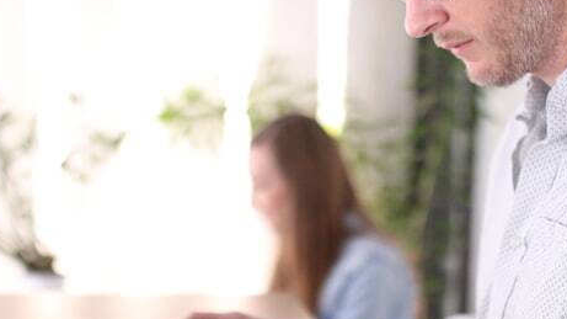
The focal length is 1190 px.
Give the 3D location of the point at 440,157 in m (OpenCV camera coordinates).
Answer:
(0.67, -0.01, 5.08)

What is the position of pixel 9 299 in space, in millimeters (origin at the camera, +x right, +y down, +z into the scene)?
(-538, 275, 2308)

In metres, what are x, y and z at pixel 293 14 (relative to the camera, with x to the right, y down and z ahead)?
(0.04, -0.63, 5.19)

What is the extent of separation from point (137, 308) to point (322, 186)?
87 cm

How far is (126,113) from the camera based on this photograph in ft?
16.7

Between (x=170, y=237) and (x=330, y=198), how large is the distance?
2284 mm

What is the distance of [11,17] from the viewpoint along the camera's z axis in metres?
4.98

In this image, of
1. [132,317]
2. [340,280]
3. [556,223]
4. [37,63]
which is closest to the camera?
[556,223]

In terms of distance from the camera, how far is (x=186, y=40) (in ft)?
16.8

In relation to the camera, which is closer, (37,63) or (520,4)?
(520,4)

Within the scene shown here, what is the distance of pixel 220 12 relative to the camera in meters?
5.13

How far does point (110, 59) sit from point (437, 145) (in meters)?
1.45

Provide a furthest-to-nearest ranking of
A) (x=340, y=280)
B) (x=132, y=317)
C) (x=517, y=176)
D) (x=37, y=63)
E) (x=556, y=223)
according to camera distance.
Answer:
(x=37, y=63) → (x=340, y=280) → (x=132, y=317) → (x=517, y=176) → (x=556, y=223)

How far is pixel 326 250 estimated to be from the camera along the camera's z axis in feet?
9.71

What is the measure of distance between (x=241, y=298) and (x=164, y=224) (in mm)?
2776

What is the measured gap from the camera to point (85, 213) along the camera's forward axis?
5.09 meters

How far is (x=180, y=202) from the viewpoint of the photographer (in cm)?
517

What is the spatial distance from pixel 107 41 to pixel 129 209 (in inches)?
28.7

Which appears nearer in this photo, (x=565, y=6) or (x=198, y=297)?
(x=565, y=6)

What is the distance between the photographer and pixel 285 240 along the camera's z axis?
298 cm

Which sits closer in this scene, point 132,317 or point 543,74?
point 543,74

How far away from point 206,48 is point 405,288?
2.48m

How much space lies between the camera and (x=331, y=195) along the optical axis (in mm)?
3003
